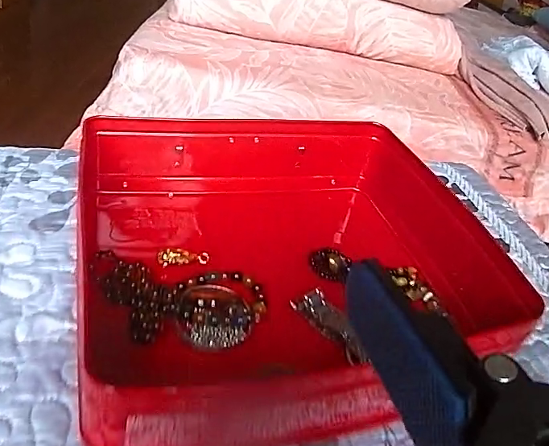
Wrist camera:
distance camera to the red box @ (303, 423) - 8.6 inches.
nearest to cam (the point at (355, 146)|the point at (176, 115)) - The point at (355, 146).
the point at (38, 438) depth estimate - 8.0 inches.
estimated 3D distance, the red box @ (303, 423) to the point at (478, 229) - 6.8 inches.
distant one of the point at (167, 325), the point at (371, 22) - The point at (371, 22).
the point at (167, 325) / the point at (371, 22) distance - 33.2 inches.
